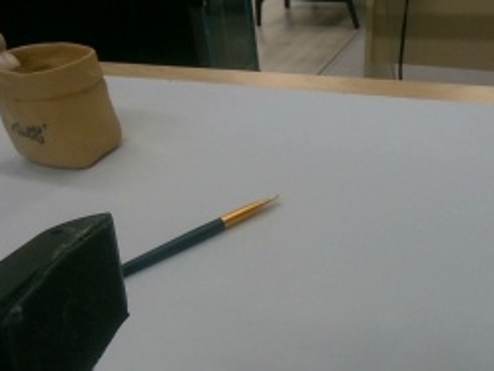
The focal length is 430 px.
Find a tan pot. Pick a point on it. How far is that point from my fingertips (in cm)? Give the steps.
Where the fingertips would meet: at (338, 264), depth ≈ 11.2 cm
Tan pot: at (58, 104), depth ≈ 30.9 cm
Forward = object depth - fingertip depth = 30.9 - 11.2 = 19.7 cm
Right of the fingertips ≈ -18.5 cm
Down from the fingertips ≈ -10.3 cm
Total distance = √(forward² + right² + down²) = √(19.7² + (-18.5)² + (-10.3)²) = 28.9 cm
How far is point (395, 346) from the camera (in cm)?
19.8
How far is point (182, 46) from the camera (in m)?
1.54
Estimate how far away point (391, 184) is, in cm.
30.1
